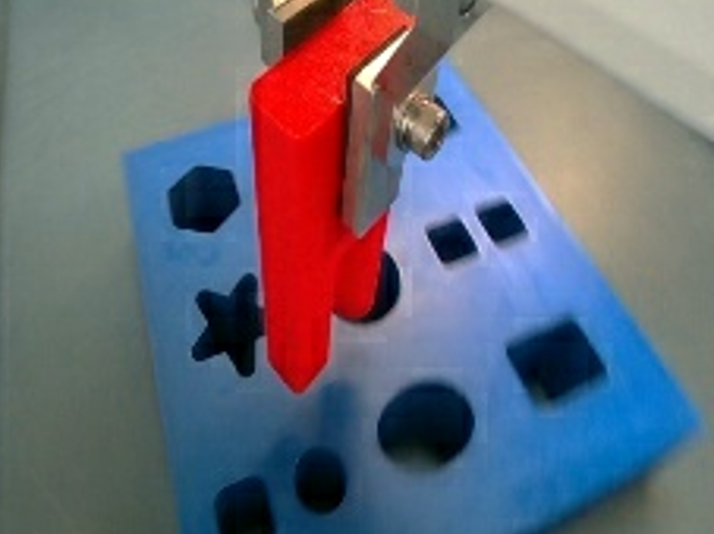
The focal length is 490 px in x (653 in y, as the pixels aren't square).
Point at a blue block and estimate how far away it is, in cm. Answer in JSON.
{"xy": [504, 391], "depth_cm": 22.5}
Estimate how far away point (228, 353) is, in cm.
27.4
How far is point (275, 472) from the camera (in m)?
0.208
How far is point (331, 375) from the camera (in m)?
0.229
